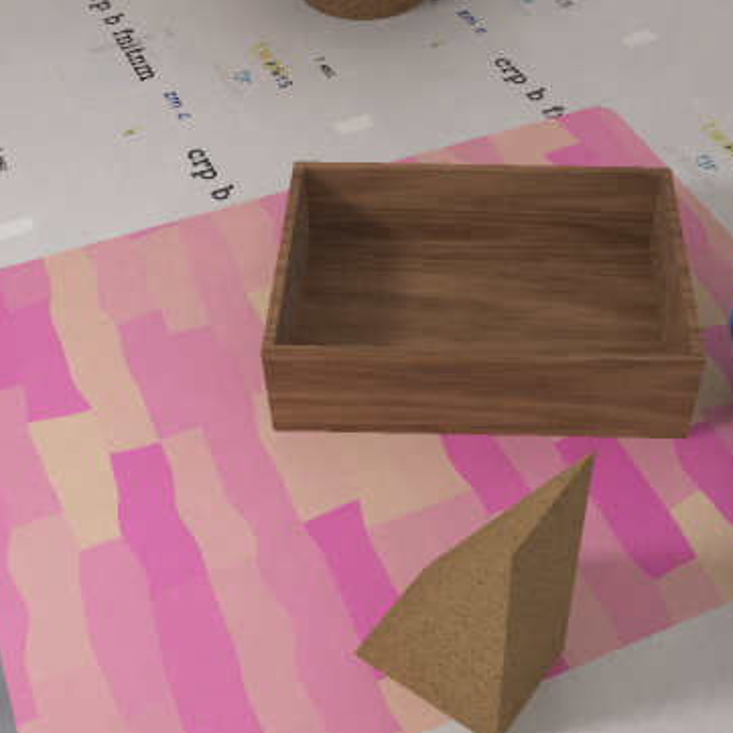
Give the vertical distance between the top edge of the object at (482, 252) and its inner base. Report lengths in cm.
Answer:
3.9cm
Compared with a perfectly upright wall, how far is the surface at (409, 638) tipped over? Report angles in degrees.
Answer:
0°
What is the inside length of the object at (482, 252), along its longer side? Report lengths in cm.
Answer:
14.8cm
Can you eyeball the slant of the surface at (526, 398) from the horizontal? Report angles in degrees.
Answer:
90°
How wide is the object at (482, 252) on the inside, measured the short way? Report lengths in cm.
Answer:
10.1cm
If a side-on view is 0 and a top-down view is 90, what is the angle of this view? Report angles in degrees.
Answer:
47°
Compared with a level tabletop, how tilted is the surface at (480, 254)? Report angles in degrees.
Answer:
0°
